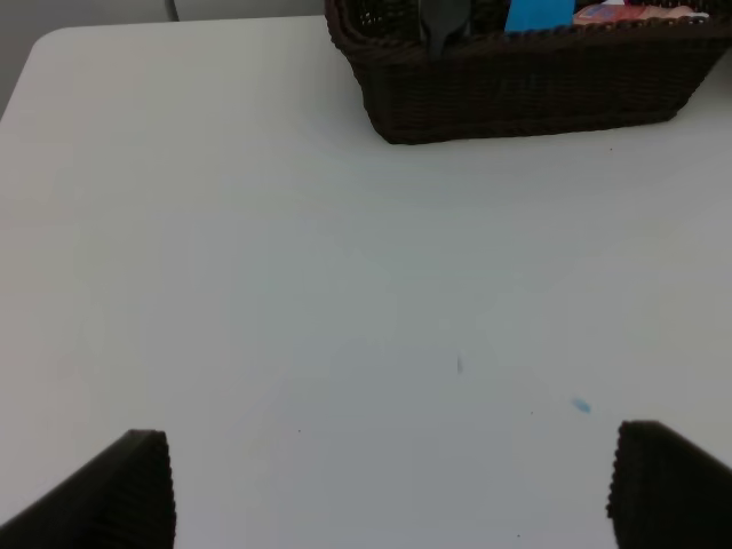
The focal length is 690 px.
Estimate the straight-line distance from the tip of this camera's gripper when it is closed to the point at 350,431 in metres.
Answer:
0.280

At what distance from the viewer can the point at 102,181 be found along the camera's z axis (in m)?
0.522

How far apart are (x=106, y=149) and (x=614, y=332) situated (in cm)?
39.6

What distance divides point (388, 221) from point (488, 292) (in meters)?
0.090

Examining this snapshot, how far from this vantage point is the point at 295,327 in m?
0.440

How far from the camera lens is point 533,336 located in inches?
16.94

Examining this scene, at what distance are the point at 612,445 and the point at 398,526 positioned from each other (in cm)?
12.7

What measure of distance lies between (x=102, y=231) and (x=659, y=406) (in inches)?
15.01

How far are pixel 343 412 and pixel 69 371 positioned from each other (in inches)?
6.72

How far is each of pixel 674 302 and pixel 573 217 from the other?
0.088 metres

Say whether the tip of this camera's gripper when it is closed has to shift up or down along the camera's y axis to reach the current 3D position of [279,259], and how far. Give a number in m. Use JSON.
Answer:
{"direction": "up", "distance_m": 0.044}

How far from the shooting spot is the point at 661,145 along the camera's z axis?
1.721ft

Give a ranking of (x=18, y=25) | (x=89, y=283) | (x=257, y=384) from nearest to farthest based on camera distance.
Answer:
(x=257, y=384), (x=89, y=283), (x=18, y=25)

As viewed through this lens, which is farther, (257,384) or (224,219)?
(224,219)

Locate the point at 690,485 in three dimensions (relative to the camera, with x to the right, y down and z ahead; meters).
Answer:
(0.043, 0.028, 0.095)

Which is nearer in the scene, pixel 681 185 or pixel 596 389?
pixel 596 389

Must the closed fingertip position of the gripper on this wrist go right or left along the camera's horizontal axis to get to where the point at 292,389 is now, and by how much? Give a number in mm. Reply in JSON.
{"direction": "left", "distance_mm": 51}

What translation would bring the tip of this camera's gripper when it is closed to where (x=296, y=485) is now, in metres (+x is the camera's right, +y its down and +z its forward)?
(-0.044, 0.082, 0.256)

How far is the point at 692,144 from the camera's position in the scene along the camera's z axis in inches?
20.64

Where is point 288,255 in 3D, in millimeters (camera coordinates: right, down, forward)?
(-57, -16, 475)

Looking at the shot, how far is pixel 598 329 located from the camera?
16.97 inches

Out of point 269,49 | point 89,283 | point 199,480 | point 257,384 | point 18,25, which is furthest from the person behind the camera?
point 18,25

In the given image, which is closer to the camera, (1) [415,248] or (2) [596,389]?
(2) [596,389]

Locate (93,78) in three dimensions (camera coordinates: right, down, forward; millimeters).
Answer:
(-237, -170, 595)

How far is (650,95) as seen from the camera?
0.506 meters

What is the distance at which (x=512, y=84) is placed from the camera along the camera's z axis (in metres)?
0.482

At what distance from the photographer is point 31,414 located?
0.410m
